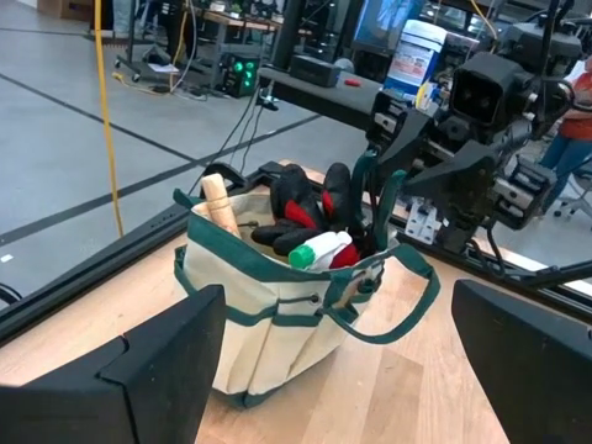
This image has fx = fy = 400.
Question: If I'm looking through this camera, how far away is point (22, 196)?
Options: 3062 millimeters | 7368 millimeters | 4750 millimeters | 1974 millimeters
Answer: 1974 millimeters

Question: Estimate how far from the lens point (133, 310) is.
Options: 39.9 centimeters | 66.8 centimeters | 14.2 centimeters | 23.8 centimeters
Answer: 39.9 centimeters

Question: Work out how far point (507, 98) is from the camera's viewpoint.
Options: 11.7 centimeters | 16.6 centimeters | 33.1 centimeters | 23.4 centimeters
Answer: 33.1 centimeters

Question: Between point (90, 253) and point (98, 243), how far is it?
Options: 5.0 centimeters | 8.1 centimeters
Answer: 8.1 centimeters

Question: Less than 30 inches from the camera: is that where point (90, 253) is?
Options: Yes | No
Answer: No

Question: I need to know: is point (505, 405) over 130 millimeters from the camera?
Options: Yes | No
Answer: No

